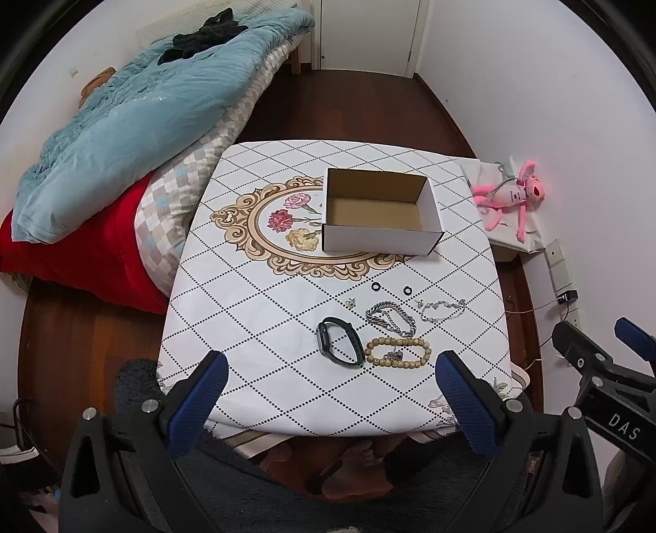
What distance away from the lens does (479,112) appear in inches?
37.14

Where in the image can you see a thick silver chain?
(390, 318)

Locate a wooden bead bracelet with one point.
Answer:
(398, 354)

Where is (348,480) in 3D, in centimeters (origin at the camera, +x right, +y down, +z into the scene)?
(4.1, 46.4, 43.9)

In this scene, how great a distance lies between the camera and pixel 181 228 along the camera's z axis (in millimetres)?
435

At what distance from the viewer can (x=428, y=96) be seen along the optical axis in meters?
1.520

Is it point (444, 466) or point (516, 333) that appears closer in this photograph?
point (444, 466)

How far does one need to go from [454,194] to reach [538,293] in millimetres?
626

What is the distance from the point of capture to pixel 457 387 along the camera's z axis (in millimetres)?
86

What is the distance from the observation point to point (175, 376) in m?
0.300

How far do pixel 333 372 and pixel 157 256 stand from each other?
1.264 feet

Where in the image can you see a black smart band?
(339,341)

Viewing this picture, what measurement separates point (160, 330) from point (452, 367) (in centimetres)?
93.7

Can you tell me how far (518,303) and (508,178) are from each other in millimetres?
498

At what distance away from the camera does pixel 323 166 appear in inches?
18.66

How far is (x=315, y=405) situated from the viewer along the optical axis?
0.978ft

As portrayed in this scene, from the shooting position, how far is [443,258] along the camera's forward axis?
0.395 metres

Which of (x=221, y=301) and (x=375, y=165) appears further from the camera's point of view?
(x=375, y=165)

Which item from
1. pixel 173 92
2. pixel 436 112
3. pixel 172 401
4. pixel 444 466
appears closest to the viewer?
pixel 172 401

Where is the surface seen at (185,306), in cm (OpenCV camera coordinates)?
(-22.5, 4.3, 34.4)

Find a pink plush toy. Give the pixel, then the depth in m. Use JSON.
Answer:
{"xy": [513, 193], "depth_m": 0.708}

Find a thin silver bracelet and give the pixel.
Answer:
[443, 310]

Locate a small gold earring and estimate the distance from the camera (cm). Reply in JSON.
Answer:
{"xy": [351, 302], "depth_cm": 35.8}
